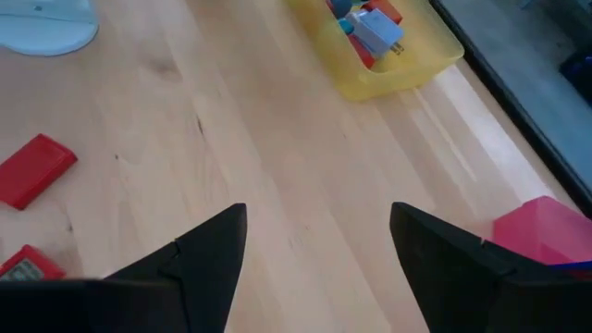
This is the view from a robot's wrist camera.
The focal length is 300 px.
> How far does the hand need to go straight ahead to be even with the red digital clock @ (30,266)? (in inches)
3.7 inches
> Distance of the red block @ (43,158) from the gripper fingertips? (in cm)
28.1 centimeters
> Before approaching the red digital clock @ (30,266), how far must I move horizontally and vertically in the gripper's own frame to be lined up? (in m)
left by 0.217 meters, down by 0.101 meters
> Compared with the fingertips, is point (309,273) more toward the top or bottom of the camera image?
bottom
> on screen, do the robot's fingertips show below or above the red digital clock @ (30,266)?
above
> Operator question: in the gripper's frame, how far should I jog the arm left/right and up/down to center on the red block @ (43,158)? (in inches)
left by 9.2 inches, down by 1.3 inches
